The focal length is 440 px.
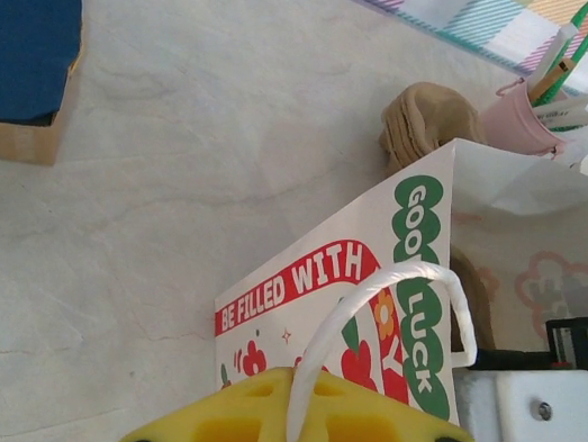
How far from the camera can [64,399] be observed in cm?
30.0

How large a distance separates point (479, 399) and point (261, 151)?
0.36 meters

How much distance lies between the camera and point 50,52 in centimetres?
33.6

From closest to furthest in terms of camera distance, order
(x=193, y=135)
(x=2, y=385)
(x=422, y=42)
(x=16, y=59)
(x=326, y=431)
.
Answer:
(x=326, y=431) → (x=2, y=385) → (x=16, y=59) → (x=193, y=135) → (x=422, y=42)

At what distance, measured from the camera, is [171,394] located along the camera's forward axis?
0.33 metres

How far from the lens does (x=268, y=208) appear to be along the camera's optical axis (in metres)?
0.43

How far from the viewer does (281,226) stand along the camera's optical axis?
430mm

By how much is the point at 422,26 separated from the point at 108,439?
2.265 ft

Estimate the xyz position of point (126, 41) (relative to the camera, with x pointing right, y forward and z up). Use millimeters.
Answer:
(-163, 427, 176)

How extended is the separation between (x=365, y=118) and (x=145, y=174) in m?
0.28

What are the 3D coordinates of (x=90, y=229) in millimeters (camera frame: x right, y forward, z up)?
(-162, 348, -7)

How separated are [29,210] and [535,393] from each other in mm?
346

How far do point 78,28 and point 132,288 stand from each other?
0.715ft

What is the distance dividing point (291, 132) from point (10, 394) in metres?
0.34

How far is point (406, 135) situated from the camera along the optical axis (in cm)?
45.8

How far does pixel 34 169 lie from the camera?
0.35 m

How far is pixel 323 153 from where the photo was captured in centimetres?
48.9

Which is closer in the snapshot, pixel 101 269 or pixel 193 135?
pixel 101 269

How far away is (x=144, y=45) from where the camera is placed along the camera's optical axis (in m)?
0.43

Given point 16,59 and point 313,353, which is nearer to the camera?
point 313,353

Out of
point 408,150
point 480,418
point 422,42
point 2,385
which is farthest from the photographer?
point 422,42

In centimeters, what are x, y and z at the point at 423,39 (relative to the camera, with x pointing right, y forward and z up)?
(19.3, 66.1, 27.1)

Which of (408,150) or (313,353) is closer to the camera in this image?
(313,353)
